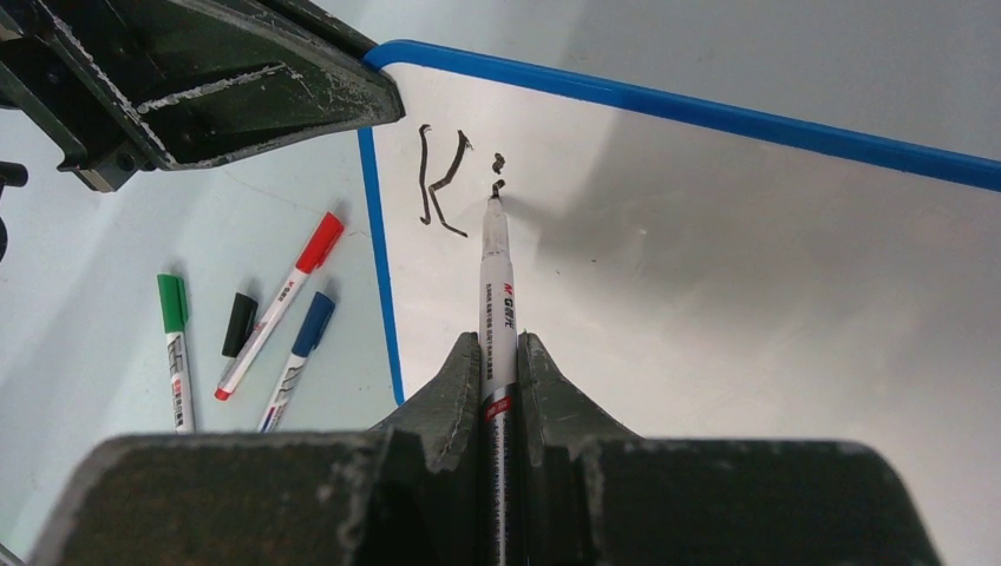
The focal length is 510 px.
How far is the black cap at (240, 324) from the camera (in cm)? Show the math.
True size ≈ 4.1 cm
Edge pixels: (233, 357), (247, 296)
Size in the image = √((247 − 233)² + (357 − 296)²) = 63 px
Depth = focal length × true size / size in the image = 510 × 4.1 / 63 = 33.2 cm
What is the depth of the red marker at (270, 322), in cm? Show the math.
True size ≈ 14.1 cm
Edge pixels: (222, 399), (337, 218)
Size in the image = √((337 − 222)² + (399 − 218)²) = 214 px
Depth = focal length × true size / size in the image = 510 × 14.1 / 214 = 33.6 cm
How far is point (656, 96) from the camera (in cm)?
13.6
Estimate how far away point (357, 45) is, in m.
0.159
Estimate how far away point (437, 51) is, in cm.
14.9
